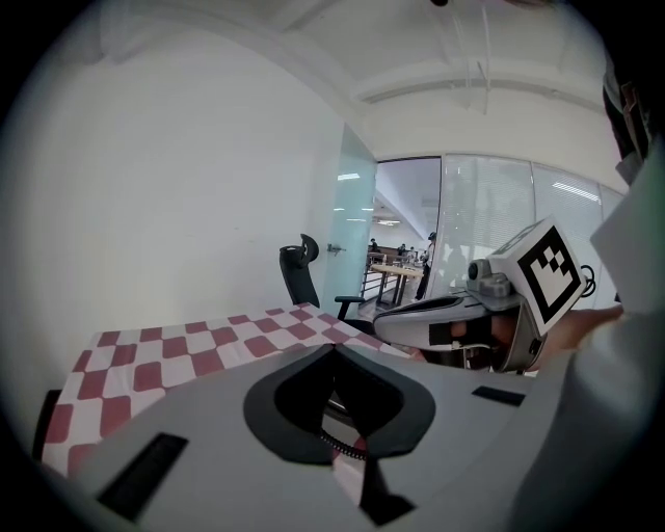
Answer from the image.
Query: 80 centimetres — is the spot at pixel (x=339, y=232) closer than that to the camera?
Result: No.
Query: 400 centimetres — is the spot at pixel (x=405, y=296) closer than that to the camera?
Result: Yes.
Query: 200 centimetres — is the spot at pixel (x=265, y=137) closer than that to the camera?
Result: Yes.
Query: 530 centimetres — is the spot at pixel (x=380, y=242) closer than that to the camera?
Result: Yes.
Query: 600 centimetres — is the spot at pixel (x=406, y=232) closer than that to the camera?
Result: Yes.
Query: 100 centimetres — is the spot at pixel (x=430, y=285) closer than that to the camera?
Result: No.
